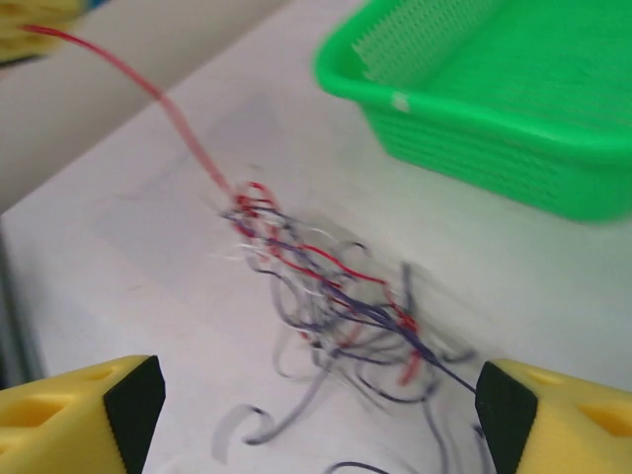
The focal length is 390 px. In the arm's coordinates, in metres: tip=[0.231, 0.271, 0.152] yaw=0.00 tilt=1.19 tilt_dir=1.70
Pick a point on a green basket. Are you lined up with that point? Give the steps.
Green basket: at (504, 96)
Going straight down, the gripper lands at: (403, 473)
Error right in the picture ~ 0.127 m
Error up in the picture ~ 0.275 m
Picture right, in the arm's axes = (cos(yaw), sin(yaw)) = (cos(0.00), sin(0.00)) = (1.000, 0.000)
Picture up, in the arm's axes = (-sin(yaw), cos(yaw)) = (0.000, 1.000)
Move = error right * picture right + error up * picture up = 0.127 * (1.000, 0.000) + 0.275 * (0.000, 1.000) = (0.127, 0.275) m
Target = tip + move = (0.231, 0.271) + (0.127, 0.275) = (0.358, 0.546) m
Distance to move = sqrt(0.127**2 + 0.275**2) = 0.303 m
Lined up (within 0.02 m)? 0.303 >= 0.02, so no
